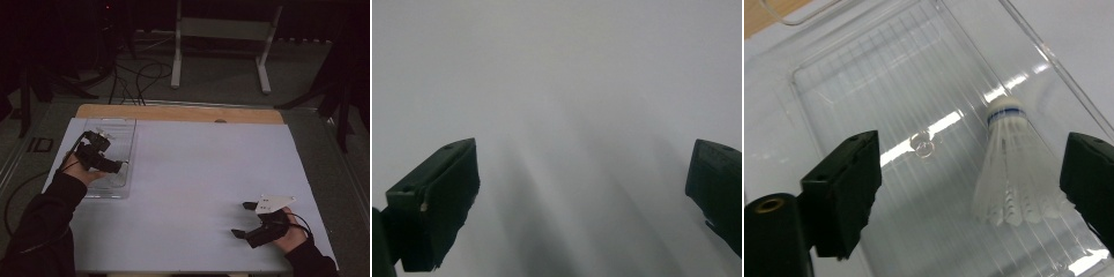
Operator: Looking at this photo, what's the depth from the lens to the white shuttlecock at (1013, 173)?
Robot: 170 mm
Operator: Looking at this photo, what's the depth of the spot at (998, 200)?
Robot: 169 mm
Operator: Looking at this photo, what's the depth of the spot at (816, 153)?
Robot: 209 mm
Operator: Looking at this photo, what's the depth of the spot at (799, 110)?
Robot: 221 mm
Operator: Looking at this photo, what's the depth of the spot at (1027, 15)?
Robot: 197 mm
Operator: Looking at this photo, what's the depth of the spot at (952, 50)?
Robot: 204 mm
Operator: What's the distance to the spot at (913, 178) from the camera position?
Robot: 186 mm
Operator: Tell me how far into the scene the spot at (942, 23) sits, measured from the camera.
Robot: 211 mm
